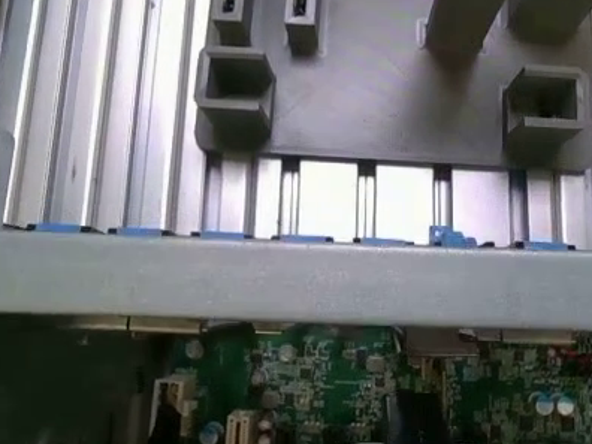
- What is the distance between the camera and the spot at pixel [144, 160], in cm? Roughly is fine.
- 31 centimeters.
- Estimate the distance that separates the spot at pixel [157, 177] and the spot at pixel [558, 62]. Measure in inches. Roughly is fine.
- 9 inches.
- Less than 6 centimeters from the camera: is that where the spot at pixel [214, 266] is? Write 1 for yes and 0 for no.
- 0
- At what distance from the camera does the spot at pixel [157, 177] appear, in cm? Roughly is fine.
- 31 centimeters.
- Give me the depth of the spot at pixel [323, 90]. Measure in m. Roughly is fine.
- 0.30 meters.
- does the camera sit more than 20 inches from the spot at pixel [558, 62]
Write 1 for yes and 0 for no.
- 0
